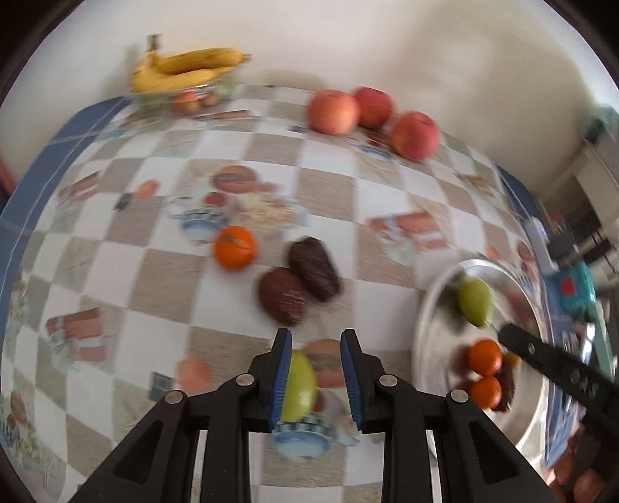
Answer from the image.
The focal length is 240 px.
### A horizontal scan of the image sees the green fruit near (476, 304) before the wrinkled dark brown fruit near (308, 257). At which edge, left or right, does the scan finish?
left

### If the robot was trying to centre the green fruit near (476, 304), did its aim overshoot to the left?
yes

